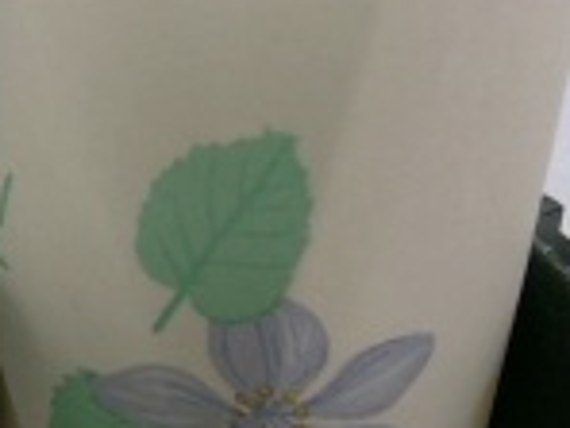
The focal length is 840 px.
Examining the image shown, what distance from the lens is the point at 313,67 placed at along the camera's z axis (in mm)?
67

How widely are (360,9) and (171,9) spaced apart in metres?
0.014

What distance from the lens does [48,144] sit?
0.232 feet

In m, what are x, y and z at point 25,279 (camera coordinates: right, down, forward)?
(-0.025, 0.006, 0.077)

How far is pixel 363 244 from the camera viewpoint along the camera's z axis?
73mm

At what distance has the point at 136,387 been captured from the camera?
7.7 cm

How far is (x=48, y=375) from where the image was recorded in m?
0.080

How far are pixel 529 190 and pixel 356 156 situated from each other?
22 mm

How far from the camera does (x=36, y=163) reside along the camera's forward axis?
0.072 metres

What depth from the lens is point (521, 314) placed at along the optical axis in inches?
3.77

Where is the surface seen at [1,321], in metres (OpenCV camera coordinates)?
(-0.029, 0.011, 0.082)

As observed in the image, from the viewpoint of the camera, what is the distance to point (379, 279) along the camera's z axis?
0.075 m

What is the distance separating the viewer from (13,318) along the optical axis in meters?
0.081

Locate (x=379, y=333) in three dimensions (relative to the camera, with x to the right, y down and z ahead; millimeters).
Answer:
(8, 11, 77)
